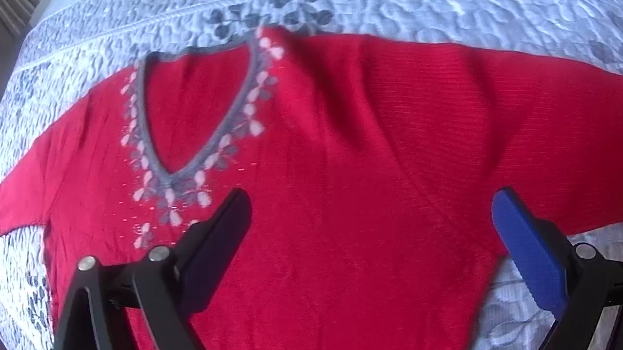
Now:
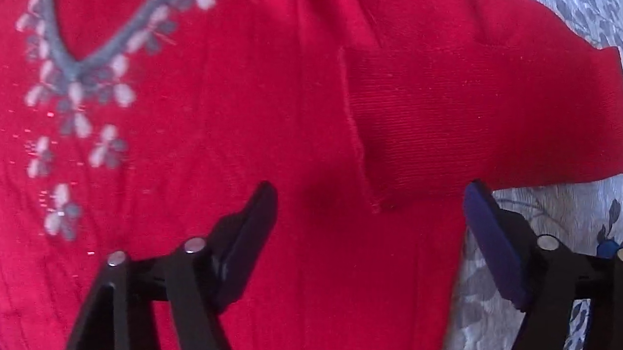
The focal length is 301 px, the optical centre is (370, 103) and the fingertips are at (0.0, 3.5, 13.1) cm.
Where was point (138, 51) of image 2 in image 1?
[212, 168]
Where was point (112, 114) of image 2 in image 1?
[196, 212]
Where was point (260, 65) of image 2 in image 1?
[296, 178]
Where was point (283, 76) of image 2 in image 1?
[314, 185]
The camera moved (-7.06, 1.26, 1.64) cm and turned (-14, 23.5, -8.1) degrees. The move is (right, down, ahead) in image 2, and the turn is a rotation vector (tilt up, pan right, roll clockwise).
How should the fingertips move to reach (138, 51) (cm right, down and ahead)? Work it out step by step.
Same point in image 1: (212, 168)
Lens distortion: too large to triangulate
Depth ≈ 12.6 cm
Right of the camera ≈ -12.7 cm
Down from the camera ≈ -2.9 cm
Offset = (right, down, depth) − fingertips = (-12.7, -2.9, 12.6) − (0.0, 3.5, 13.1) = (-12.7, -6.4, -0.5) cm
Between the fingers? no
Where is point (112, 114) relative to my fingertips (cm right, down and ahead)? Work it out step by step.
Same point in image 1: (196, 212)
Lens distortion: too large to triangulate
Depth ≈ 11.4 cm
Right of the camera ≈ -13.6 cm
Down from the camera ≈ 0.6 cm
Offset = (right, down, depth) − fingertips = (-13.6, 0.6, 11.4) − (0.0, 3.5, 13.1) = (-13.6, -2.9, -1.7) cm
Between the fingers? no
